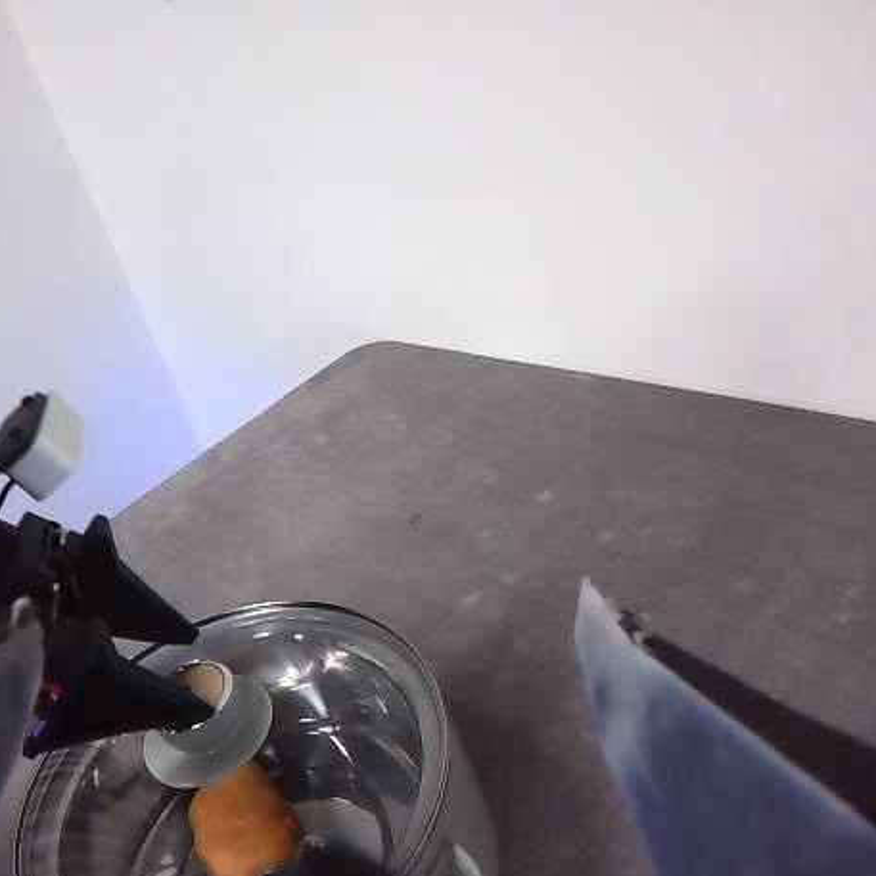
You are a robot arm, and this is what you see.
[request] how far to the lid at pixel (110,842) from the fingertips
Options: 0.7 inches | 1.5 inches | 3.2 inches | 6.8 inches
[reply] 3.2 inches
